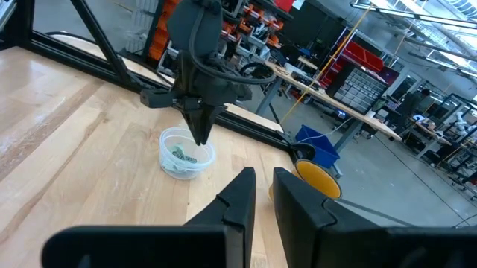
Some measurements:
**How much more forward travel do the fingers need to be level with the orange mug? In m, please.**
0.364

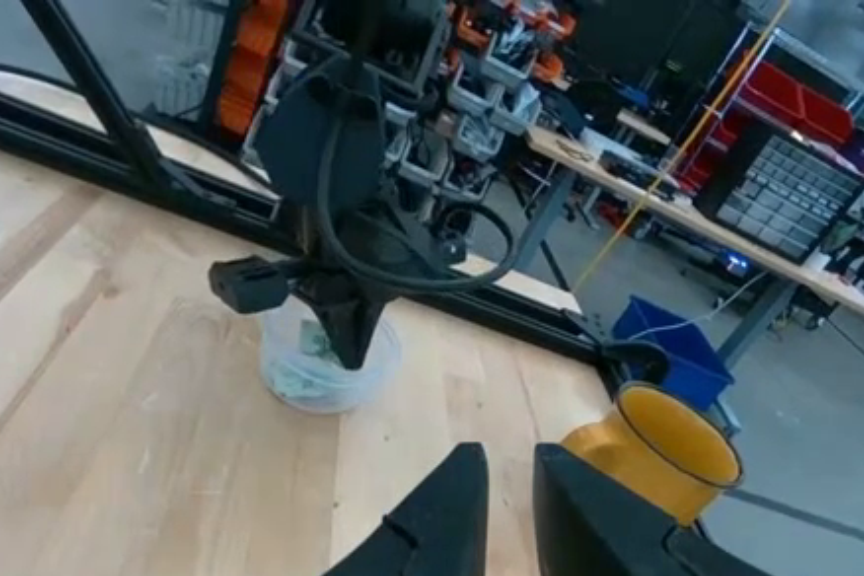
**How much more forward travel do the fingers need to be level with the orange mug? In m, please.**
0.304

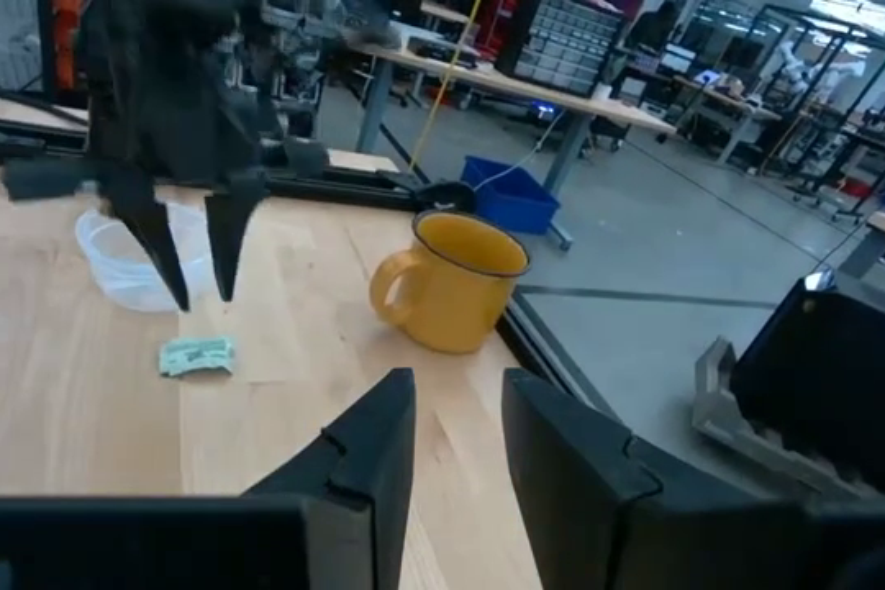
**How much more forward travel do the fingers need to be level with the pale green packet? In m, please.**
0.253

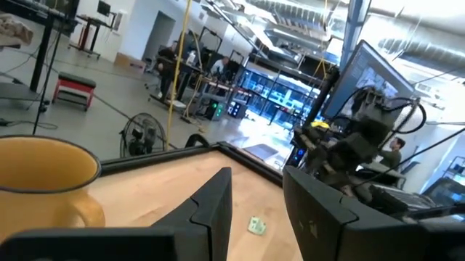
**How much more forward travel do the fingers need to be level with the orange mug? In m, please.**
0.143

